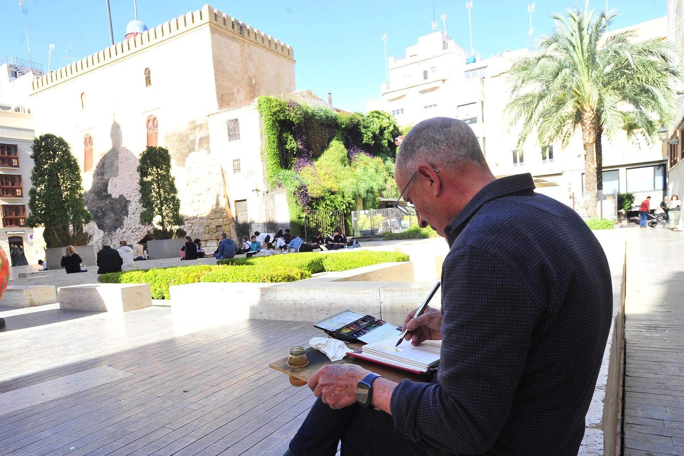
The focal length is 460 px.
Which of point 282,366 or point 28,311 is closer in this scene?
point 282,366

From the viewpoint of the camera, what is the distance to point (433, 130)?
1.51m

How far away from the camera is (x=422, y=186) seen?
5.16 ft

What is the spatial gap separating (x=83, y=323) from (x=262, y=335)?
3.77 m

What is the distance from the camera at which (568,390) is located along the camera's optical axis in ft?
4.17

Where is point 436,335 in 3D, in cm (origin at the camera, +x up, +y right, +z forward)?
(-46, 40, 196)

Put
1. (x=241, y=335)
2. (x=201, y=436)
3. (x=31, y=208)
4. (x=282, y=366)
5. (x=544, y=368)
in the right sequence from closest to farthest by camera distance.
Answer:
(x=544, y=368) < (x=282, y=366) < (x=201, y=436) < (x=241, y=335) < (x=31, y=208)

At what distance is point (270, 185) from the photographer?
2489 centimetres

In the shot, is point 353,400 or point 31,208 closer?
point 353,400

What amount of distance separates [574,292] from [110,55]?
36210 millimetres

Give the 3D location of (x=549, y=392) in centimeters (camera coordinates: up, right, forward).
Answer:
(-45, 57, 126)

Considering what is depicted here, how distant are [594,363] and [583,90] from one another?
65.7ft

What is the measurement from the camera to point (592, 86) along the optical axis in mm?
17828

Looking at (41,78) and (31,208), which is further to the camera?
(41,78)

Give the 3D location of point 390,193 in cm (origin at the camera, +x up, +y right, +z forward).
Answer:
(230, 324, 3089)

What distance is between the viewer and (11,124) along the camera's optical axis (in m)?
39.0

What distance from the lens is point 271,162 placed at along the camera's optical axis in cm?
2488

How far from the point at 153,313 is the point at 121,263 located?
186 inches

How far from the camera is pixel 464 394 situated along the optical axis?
1.21 meters

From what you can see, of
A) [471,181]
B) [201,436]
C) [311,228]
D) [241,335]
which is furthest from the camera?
[311,228]

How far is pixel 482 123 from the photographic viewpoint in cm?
4075

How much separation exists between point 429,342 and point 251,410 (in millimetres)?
2115

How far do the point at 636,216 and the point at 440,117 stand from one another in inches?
1437
